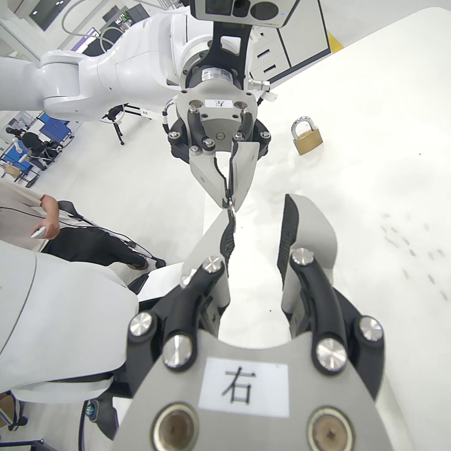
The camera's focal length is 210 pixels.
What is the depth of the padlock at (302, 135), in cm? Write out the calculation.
Real size ~ 4.1 cm
Edges: (293, 140), (316, 128)
Apparent size = sqrt((316 - 293)**2 + (140 - 128)**2) = 26 px
Depth = focal length * real size / apparent size = 210 * 4.1 / 26 = 33.1 cm
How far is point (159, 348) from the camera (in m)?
0.07
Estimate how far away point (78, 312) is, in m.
0.32
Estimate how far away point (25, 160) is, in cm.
431.3
